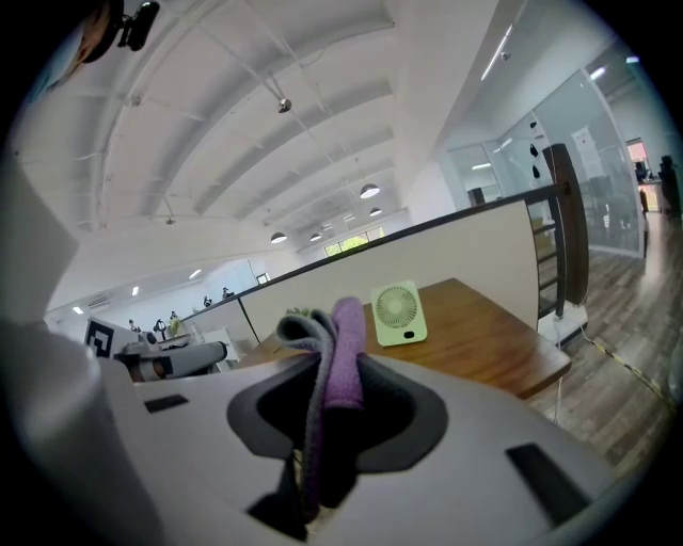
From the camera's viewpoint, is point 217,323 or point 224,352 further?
point 217,323

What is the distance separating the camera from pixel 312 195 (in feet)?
16.832

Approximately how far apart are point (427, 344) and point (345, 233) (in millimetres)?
6130

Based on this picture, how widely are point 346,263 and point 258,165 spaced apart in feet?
12.966

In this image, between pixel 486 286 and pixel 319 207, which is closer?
pixel 486 286

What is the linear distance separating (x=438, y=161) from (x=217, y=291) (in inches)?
318.31

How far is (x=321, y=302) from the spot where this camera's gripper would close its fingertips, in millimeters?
751

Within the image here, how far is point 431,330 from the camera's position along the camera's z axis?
0.399 meters

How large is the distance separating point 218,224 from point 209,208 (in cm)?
70.5

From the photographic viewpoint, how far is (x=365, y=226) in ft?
19.789

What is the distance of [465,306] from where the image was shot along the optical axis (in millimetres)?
423

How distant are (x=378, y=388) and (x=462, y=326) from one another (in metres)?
0.404

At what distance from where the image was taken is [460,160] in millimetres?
2510

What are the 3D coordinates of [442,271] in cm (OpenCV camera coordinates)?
(44.9, -1.1, 67.1)

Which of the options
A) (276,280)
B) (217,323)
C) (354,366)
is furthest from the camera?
(217,323)

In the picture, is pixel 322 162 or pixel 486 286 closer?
pixel 486 286

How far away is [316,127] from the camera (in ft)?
8.597

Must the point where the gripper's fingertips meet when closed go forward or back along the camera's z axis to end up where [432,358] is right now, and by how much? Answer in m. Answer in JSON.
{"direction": "forward", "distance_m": 0.197}

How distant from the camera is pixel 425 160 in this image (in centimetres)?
264.8

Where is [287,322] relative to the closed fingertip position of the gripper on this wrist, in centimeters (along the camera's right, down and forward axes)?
(-3.4, -1.7, 0.5)

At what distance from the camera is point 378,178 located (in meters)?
5.184

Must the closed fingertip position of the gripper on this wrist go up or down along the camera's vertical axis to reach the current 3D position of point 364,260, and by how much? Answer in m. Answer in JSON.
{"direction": "up", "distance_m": 0.114}

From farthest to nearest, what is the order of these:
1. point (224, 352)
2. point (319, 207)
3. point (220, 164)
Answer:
1. point (319, 207)
2. point (220, 164)
3. point (224, 352)

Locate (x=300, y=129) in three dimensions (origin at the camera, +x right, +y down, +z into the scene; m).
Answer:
(-0.902, -2.974, 2.595)

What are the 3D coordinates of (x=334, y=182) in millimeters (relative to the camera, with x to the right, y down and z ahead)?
(-315, -2966, 4830)

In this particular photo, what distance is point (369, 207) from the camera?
590.0 cm

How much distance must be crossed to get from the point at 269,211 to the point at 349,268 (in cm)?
556.2
